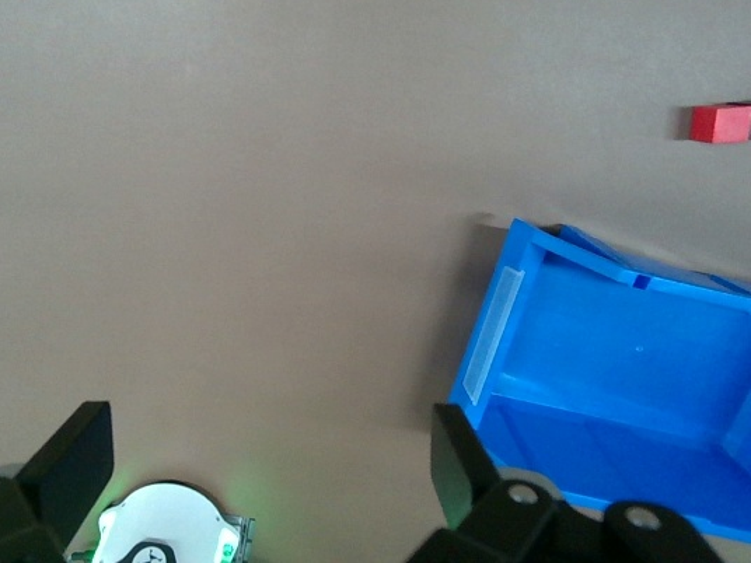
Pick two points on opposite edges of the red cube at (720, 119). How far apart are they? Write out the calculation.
Real size: about 3.6 cm
Edge pixels: (720, 105), (720, 143)
Size in the image = 143 - 105 = 38 px
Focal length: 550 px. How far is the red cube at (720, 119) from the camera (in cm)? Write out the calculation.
Depth = focal length * real size / size in the image = 550 * 3.6 / 38 = 52.1 cm
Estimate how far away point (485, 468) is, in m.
0.117
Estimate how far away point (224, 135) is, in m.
0.571
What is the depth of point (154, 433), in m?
0.670
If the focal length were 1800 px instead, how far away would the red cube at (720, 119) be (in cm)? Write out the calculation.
Depth = focal length * real size / size in the image = 1800 * 3.6 / 38 = 170.5 cm
